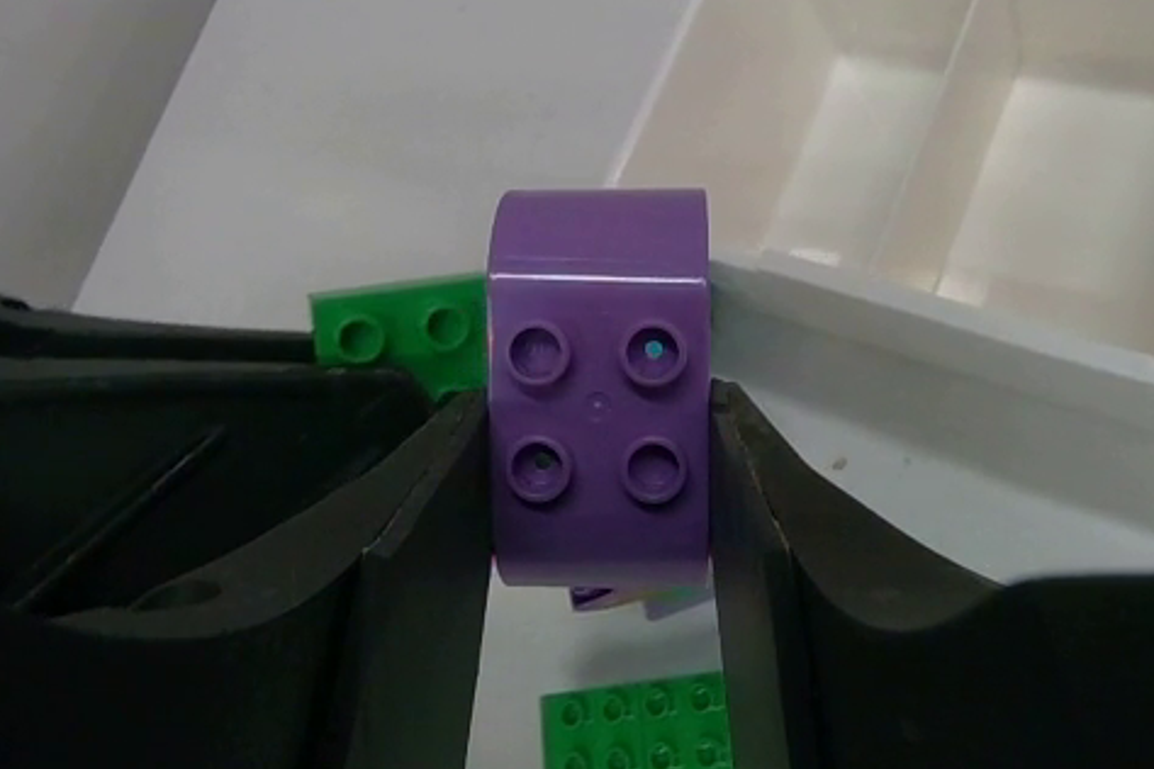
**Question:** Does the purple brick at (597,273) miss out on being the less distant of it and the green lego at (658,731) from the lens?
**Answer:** no

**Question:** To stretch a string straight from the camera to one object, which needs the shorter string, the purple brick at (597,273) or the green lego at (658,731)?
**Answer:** the purple brick

